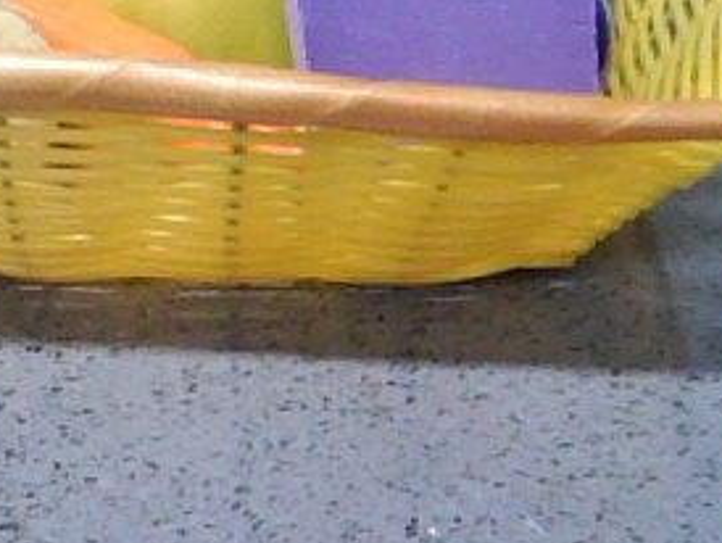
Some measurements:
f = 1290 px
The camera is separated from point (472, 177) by 254 millimeters.
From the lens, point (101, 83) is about 234 millimeters away.
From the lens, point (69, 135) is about 243 millimeters away.
